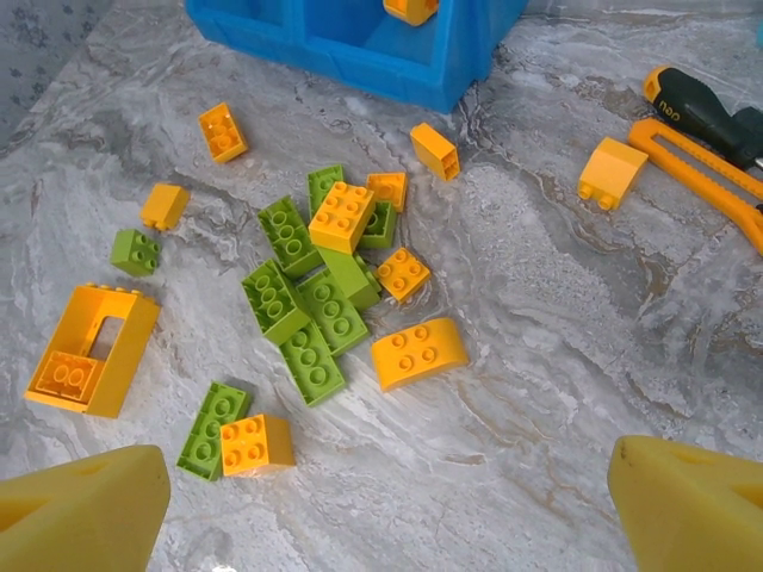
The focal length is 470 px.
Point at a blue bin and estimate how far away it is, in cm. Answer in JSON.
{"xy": [361, 62], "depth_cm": 37.9}
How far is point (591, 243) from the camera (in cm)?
32.5
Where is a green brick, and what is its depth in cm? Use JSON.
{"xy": [227, 404], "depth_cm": 34.0}
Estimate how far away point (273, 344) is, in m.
0.359
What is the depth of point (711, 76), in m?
0.352
